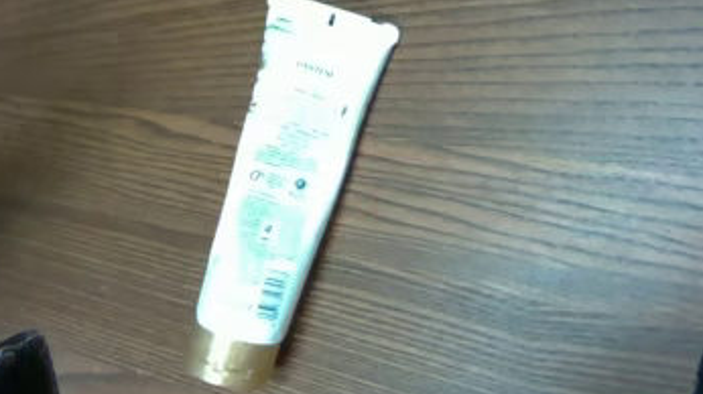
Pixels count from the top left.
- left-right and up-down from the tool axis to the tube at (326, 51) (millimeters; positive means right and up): (-28, -45)
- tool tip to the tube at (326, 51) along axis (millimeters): 288
